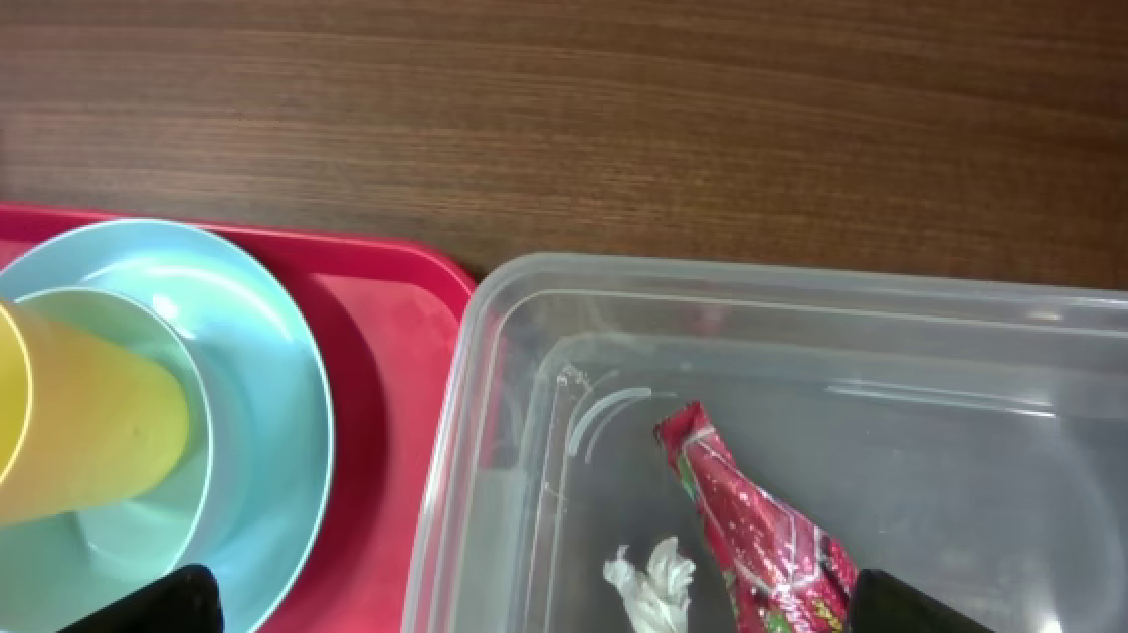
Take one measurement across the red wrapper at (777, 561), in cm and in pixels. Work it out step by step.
True size ≈ 3.8 cm
Edge pixels: (726, 581), (833, 540)
Apparent size = √((833 − 726)² + (581 − 540)²) = 115 px
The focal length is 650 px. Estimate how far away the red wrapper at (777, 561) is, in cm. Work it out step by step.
Depth = focal length × true size / apparent size = 650 × 3.8 / 115 = 21.5 cm
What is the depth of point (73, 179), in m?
0.30
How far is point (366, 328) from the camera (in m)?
0.26
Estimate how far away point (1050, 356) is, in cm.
20.6
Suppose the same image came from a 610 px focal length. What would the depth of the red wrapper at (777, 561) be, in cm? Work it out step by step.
Depth = focal length × true size / apparent size = 610 × 3.8 / 115 = 20.2 cm
